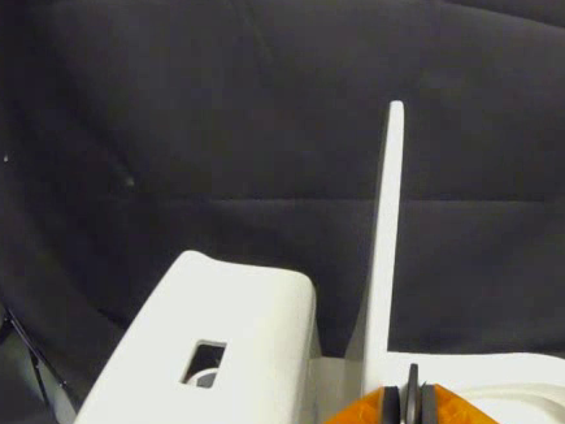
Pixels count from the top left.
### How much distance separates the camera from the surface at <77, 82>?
66.0 cm

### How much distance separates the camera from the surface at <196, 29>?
61.5 cm

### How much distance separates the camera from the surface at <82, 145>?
71.9 cm

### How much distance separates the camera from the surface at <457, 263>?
78.5 cm

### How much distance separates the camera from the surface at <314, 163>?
70.7 cm

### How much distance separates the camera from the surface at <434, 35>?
59.2 cm

